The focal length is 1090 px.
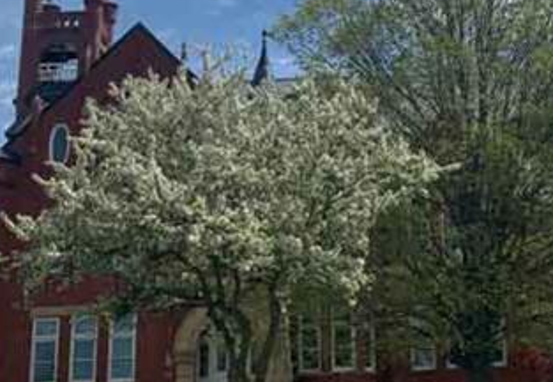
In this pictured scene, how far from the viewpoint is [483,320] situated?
28.2 m

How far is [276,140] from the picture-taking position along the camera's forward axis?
17.9m

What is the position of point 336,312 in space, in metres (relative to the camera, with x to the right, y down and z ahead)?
(1.34, 2.69, 24.50)

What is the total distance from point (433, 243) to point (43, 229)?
13.3 metres

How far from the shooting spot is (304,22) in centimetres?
2972

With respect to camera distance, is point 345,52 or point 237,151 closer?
point 237,151

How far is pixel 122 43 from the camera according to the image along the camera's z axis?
39198 mm

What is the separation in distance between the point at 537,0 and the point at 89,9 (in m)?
27.0

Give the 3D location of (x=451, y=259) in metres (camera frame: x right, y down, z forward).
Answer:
(4.47, 1.73, 28.00)

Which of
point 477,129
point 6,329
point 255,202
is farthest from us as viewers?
point 6,329

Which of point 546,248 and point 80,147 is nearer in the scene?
point 80,147

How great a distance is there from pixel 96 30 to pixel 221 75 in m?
33.1

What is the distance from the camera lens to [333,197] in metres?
17.7

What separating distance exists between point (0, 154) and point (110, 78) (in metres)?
4.94

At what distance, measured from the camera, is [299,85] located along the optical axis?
19.6 meters

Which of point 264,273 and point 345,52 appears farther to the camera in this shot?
point 345,52

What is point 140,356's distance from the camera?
37353 millimetres

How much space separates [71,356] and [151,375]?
3.28 meters

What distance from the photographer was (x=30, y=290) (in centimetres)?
1806

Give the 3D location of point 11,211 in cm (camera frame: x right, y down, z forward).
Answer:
(-961, 73, 3987)

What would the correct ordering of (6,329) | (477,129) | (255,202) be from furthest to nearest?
1. (6,329)
2. (477,129)
3. (255,202)

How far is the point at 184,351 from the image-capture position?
36.4 metres

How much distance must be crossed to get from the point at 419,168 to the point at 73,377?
22.2 metres
